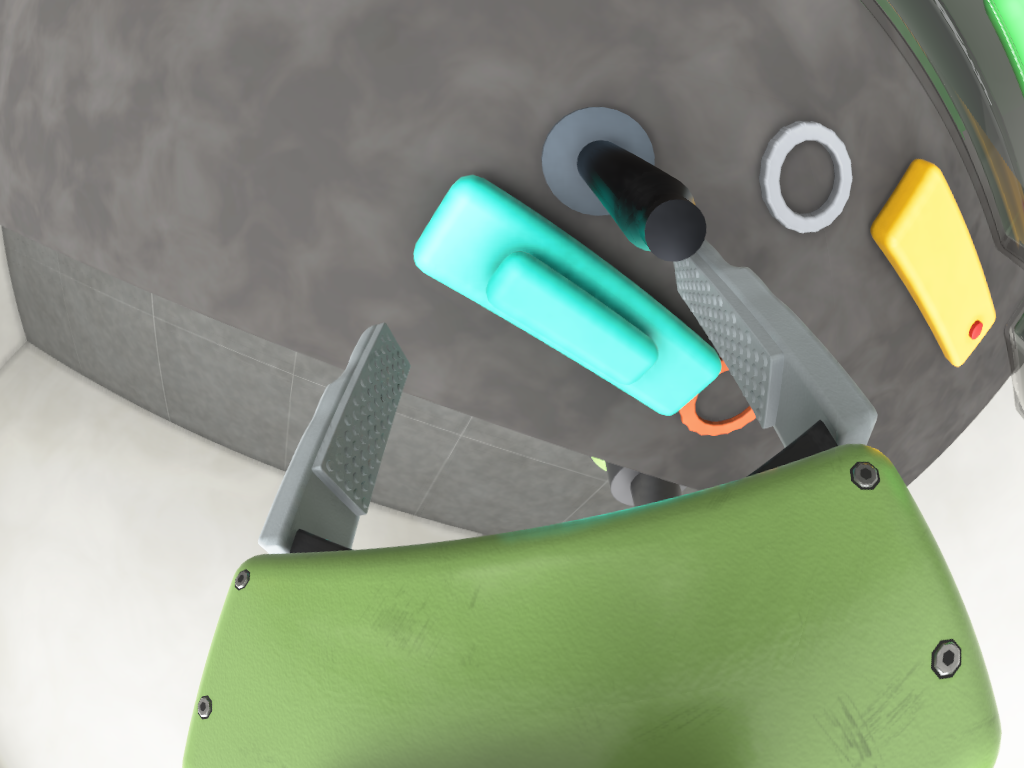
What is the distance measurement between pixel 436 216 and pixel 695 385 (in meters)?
0.166

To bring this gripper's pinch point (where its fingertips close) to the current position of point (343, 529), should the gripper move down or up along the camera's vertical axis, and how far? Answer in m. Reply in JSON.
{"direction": "down", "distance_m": 0.067}

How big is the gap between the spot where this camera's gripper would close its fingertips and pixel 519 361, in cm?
10.1

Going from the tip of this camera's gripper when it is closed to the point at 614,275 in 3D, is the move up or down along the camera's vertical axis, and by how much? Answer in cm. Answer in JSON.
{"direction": "up", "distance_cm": 2.3}

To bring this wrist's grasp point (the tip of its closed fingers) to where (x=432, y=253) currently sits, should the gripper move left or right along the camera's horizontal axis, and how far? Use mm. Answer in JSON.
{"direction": "left", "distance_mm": 41}

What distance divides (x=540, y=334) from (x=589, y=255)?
43 mm

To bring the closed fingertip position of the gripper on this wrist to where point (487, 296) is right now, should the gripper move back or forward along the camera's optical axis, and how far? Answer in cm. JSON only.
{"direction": "forward", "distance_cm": 3.0}

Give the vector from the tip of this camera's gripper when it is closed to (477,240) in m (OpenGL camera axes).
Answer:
(-0.021, 0.034, -0.028)

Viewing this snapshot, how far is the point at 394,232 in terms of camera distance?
0.631ft

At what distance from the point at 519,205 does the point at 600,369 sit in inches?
3.35

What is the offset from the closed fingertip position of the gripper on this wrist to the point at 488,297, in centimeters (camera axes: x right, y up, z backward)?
(-1.6, 0.9, -3.0)

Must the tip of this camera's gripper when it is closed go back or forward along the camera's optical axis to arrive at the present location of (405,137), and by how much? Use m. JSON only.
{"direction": "forward", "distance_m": 0.019}

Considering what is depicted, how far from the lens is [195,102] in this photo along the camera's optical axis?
13.5cm

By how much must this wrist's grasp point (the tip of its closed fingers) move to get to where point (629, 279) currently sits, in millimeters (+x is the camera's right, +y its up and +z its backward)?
(53, 24, -54)

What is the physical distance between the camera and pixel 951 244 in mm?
146

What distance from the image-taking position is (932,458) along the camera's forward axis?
33.1 centimetres

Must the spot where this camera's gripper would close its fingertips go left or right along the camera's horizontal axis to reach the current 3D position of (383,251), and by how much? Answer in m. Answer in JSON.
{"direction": "left", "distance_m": 0.072}

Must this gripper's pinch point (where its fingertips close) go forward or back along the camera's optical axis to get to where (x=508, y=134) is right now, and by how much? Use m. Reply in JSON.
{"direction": "forward", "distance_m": 0.019}

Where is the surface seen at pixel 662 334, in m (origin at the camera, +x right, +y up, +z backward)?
(0.077, 0.025, -0.201)

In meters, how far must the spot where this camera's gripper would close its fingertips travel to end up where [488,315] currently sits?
0.083
